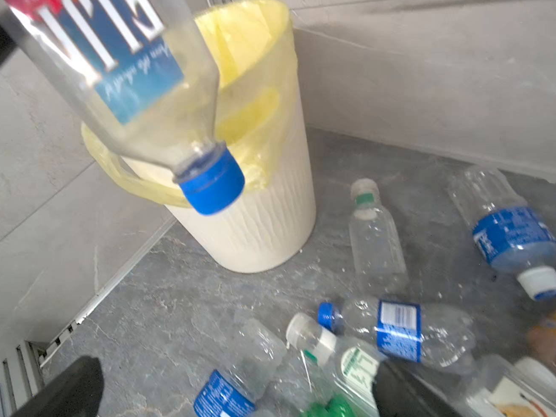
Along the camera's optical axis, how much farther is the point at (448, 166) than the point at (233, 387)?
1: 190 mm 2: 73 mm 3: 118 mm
1: 190 mm
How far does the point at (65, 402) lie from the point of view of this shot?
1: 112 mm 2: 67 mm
2: 67 mm
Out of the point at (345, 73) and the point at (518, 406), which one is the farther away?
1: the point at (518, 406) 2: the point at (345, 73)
2: the point at (345, 73)
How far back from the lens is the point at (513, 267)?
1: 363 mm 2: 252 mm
1: 363 mm
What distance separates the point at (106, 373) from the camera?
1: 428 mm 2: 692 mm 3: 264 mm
1: 428 mm
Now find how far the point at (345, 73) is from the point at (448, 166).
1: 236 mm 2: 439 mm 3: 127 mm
1: 236 mm
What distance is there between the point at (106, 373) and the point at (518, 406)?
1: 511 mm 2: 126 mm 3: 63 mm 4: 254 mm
1: 511 mm
